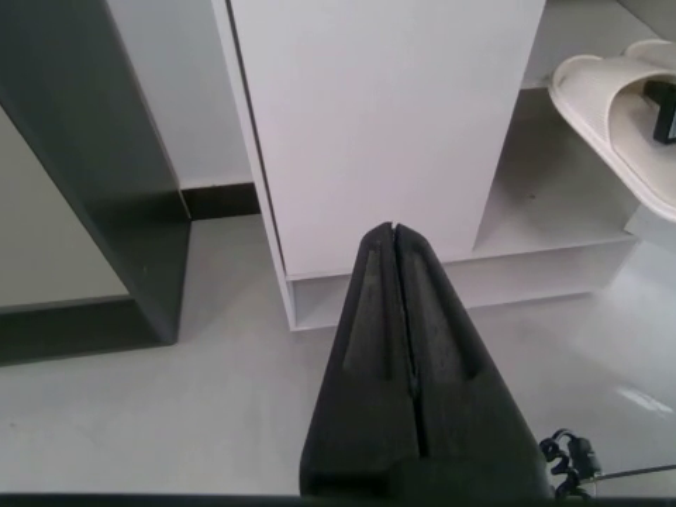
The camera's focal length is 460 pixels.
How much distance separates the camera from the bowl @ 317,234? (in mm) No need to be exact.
not in view

